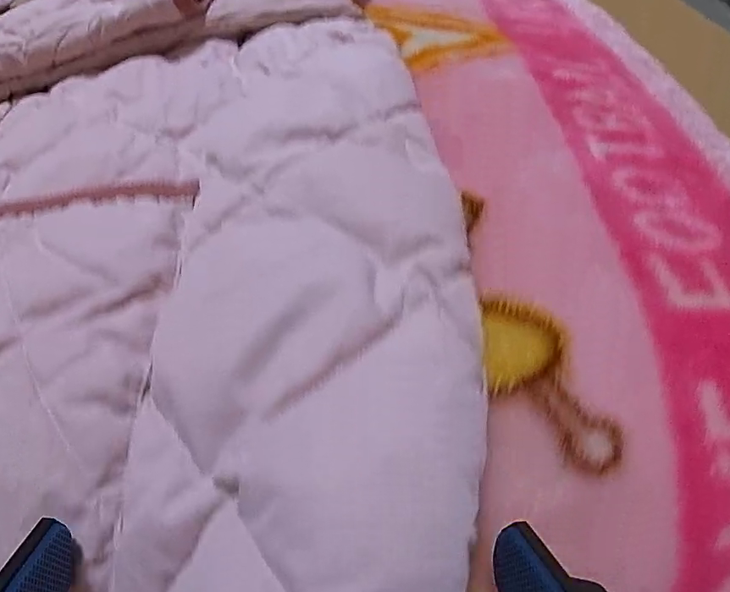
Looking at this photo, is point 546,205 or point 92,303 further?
point 546,205

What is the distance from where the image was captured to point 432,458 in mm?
98

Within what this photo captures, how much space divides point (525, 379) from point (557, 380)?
0.42 inches

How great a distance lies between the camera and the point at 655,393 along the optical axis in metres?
0.15

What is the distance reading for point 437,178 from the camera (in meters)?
0.18

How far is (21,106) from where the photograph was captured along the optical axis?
0.956 feet

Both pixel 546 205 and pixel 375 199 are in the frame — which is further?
pixel 546 205

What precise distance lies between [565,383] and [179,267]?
0.401 feet

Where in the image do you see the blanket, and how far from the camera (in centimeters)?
(711, 353), 15.5 centimeters

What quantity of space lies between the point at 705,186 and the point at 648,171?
0.03m

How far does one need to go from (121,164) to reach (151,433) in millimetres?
138

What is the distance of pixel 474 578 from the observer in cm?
11.3

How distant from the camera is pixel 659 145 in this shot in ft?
0.81

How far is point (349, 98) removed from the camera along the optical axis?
0.709 feet

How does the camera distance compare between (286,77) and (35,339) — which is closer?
(35,339)

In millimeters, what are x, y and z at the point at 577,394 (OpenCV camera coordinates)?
(65, 27, 147)

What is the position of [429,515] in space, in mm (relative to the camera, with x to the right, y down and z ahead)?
(13, 40, 89)

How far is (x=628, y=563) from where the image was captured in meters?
0.11
